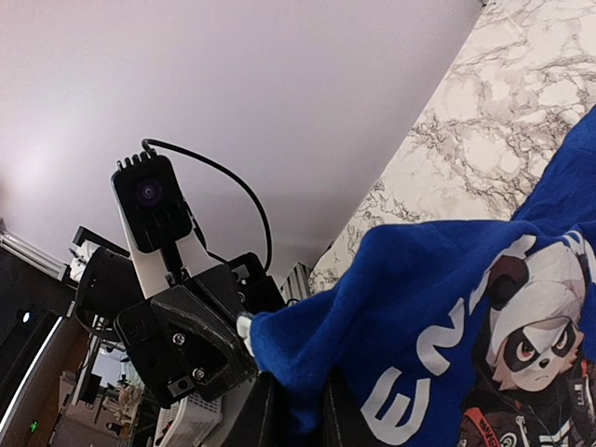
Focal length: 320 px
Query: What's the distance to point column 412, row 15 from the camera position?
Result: 51.2 cm
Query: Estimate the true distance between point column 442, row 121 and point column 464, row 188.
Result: 15.1 cm
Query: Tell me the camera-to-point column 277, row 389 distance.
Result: 8.1 cm
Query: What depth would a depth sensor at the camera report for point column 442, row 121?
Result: 44.3 cm
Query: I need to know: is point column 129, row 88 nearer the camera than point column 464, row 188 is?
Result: nope
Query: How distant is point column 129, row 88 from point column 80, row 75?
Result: 11.4 cm
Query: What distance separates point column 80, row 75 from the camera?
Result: 48.3 cm
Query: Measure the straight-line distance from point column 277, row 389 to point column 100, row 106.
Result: 62.3 cm
